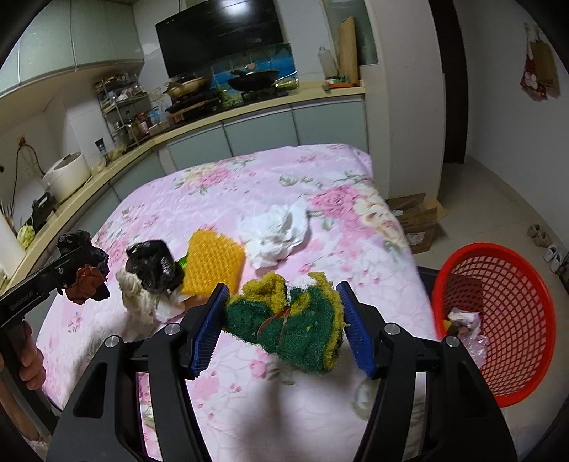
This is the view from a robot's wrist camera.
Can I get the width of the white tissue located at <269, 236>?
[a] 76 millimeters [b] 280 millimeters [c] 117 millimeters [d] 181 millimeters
a
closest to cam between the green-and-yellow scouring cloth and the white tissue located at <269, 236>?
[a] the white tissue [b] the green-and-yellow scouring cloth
b
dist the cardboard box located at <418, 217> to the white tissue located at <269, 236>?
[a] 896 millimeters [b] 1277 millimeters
a
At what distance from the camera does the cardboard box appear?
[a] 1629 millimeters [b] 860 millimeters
b
